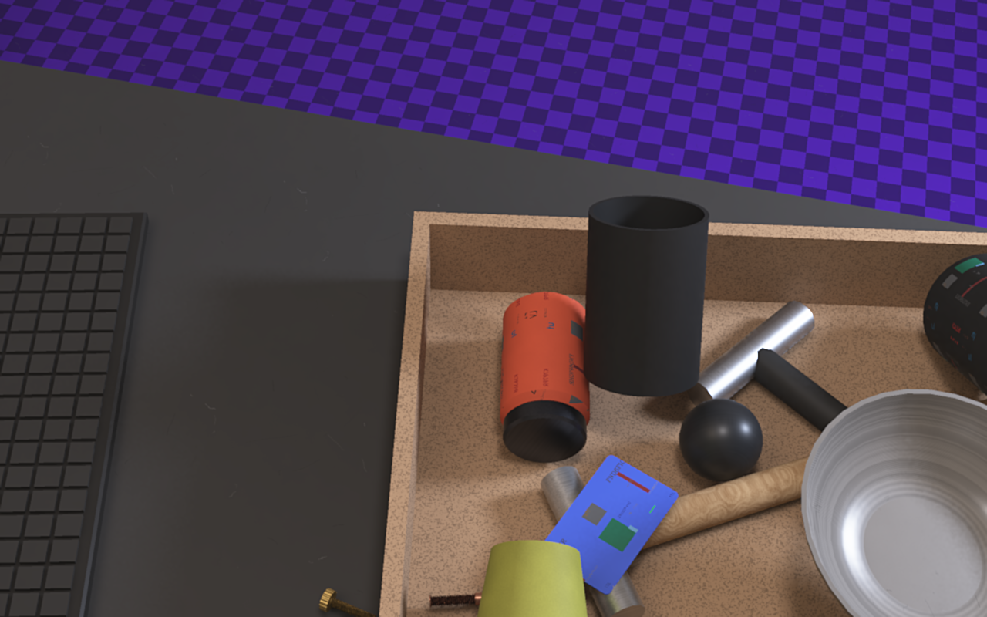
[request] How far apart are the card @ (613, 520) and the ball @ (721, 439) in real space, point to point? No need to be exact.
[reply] That's roughly 0.09 meters.
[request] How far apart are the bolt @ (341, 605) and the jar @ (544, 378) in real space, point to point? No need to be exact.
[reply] That's roughly 0.20 meters.
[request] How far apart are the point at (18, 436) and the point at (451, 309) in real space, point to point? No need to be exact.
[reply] That's roughly 0.32 meters.
